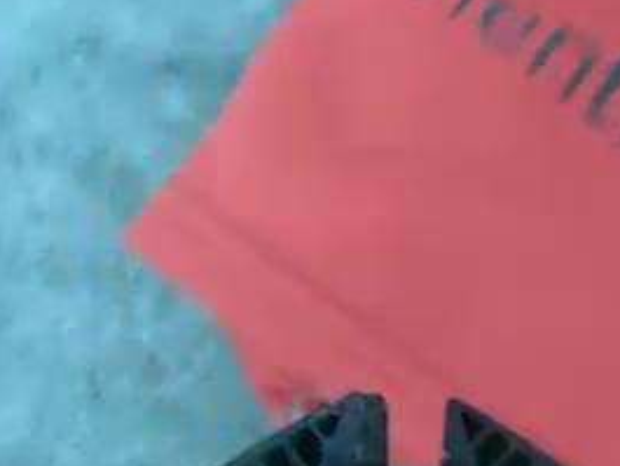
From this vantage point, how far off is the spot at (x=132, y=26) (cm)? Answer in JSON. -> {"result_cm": 27.0}
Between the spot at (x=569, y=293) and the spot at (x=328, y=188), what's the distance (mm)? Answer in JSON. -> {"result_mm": 51}
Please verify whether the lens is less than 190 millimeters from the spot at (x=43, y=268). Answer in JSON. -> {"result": false}
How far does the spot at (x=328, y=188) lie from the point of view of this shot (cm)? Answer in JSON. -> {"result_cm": 20.7}
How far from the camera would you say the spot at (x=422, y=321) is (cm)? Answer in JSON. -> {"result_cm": 20.1}
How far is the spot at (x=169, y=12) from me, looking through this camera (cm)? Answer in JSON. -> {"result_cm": 27.0}
